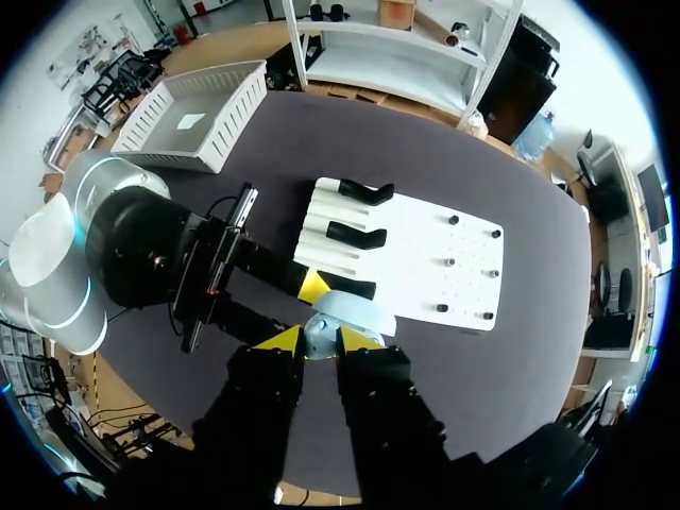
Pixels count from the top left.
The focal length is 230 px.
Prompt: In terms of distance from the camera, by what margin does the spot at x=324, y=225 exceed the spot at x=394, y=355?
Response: About 8.2 in.

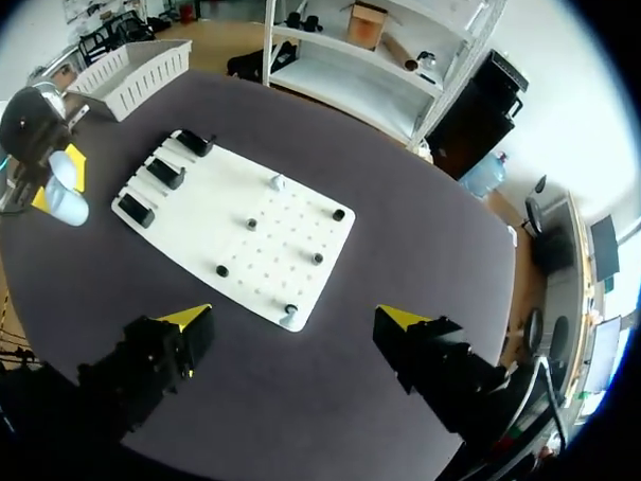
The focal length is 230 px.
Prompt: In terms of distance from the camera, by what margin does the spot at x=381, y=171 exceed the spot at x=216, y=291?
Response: About 4.2 in.

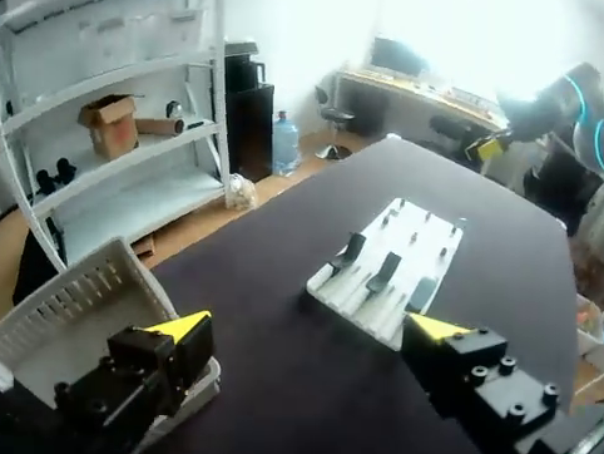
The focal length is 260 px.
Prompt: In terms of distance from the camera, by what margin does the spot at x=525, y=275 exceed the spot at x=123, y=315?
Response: About 3.1 in.

